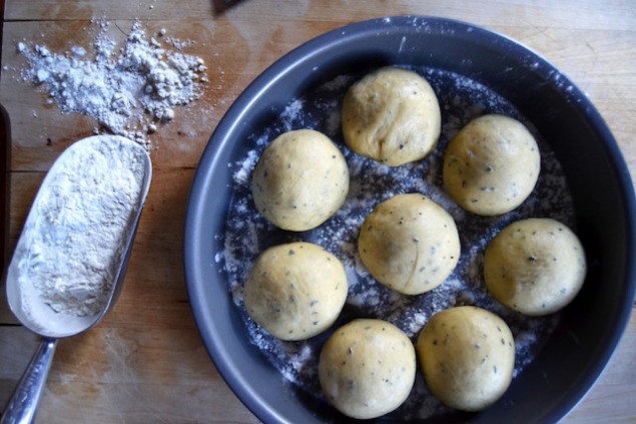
the dough ball at (467, 357) distance from viewpoint:
467 millimeters
3D dist the scoop filled with flour at (79, 236) to the dough ball at (467, 357):
235 millimeters
dist the flour pile at (117, 81) to the spot at pixel (632, 71):
313 millimeters
the scoop filled with flour distance to camera:
501 millimeters
the flour pile camera range:
521 millimeters
Distance (the spot at pixel (622, 309), the spot at pixel (532, 272)):
52 millimeters
